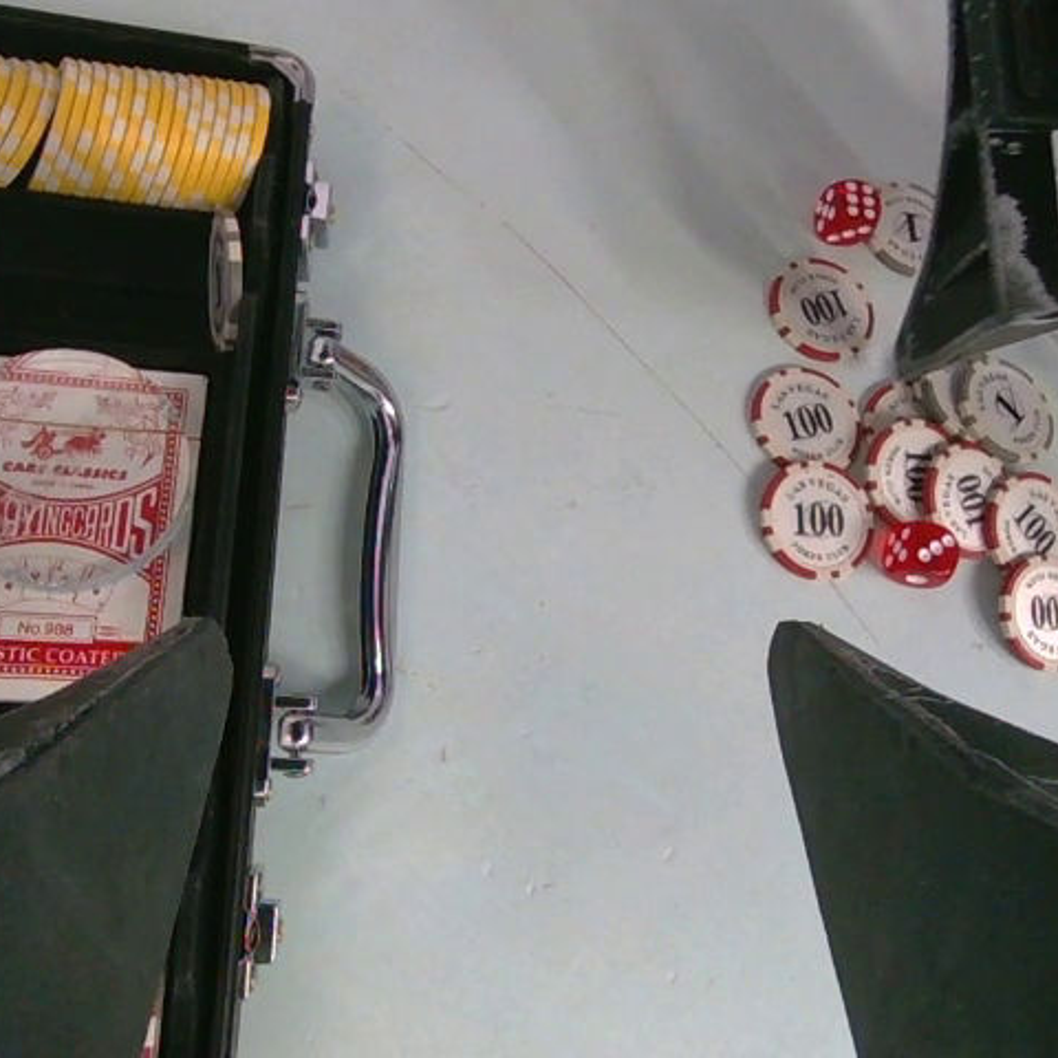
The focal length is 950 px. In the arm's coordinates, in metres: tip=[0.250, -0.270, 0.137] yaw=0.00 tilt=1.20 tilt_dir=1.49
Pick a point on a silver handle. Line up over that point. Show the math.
Silver handle: at (320, 728)
Spot straight below the gripper: (404, 730)
Error right in the picture ≈ -0.024 m
Error up in the picture ≈ -0.001 m
Picture right, in the arm's axes = (cos(yaw), sin(yaw)) = (cos(0.00), sin(0.00)) = (1.000, 0.000)
Picture up, in the arm's axes = (-sin(yaw), cos(yaw)) = (0.000, 1.000)
Move = error right × picture right + error up × picture up = -0.024 × (1.000, 0.000) + (-0.001) × (0.000, 1.000) = (-0.024, -0.001) m
New position = tip + move = (0.250, -0.270) + (-0.024, -0.001) = (0.226, -0.271) m
Distance to move = √((-0.024)² + (-0.001)²) = 0.024 m
Already lined up (within 0.02 m)? 0.024 ≥ 0.02, so no
